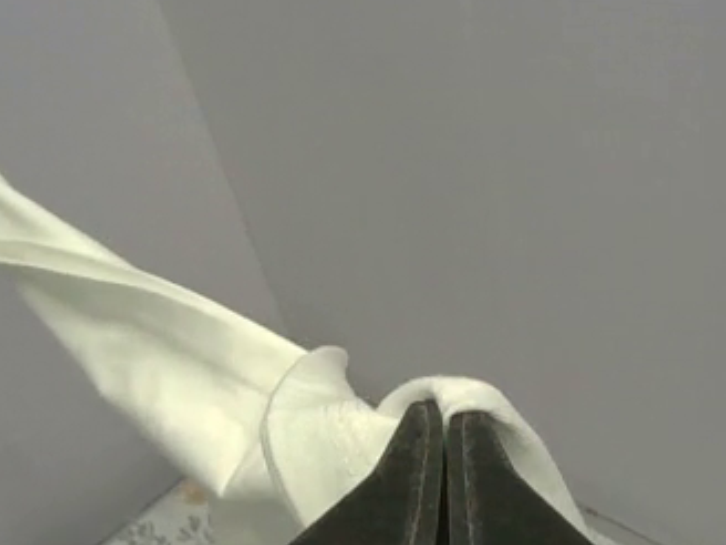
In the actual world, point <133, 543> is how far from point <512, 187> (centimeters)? 55.0 cm
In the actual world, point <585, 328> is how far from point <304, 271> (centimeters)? 38.3 cm
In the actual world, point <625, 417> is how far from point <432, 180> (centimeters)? 25.6 cm
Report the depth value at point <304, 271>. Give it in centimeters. 97.9 cm
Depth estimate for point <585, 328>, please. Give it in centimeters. 68.5 cm
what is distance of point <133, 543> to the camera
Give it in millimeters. 911 mm
